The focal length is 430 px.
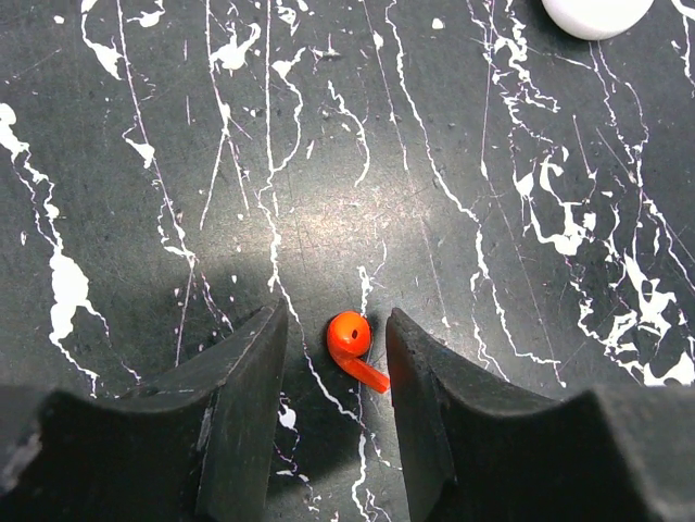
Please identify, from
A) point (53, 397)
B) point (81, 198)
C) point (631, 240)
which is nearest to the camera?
point (53, 397)

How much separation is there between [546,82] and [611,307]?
0.10 m

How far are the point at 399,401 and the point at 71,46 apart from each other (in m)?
0.15

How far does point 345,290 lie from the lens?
15.7 centimetres

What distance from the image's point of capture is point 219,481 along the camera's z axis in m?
0.07

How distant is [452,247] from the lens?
0.17m

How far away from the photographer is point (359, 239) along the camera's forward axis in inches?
6.26

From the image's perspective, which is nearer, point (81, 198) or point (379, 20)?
point (81, 198)

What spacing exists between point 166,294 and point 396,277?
8.2cm

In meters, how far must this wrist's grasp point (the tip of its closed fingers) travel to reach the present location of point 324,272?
0.02

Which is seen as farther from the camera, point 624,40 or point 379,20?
point 624,40

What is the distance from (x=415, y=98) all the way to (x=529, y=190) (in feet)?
0.20

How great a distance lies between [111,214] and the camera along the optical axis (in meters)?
0.14

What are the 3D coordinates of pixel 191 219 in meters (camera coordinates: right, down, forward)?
(-0.051, -0.015, 0.147)

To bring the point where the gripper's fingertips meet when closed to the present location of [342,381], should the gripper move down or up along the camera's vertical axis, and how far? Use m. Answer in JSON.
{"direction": "down", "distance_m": 0.024}

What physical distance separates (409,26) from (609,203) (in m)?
0.11

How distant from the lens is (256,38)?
0.506 ft

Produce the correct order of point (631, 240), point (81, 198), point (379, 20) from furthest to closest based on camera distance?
point (631, 240) → point (379, 20) → point (81, 198)

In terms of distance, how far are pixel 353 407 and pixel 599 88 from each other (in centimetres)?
17.2

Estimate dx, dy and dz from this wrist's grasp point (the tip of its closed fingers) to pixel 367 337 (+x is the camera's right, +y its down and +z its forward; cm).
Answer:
(1.2, 0.7, 0.2)

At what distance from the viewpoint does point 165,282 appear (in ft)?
0.47

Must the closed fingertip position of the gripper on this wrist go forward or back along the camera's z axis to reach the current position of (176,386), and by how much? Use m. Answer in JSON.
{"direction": "back", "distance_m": 0.070}

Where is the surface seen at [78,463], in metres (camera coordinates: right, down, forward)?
(-0.024, 0.019, 0.039)

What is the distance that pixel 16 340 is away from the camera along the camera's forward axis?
0.440 ft

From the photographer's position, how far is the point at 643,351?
0.18m

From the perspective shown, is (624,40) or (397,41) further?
(624,40)

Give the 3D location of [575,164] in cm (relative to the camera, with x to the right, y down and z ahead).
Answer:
(10.1, -4.2, 18.0)
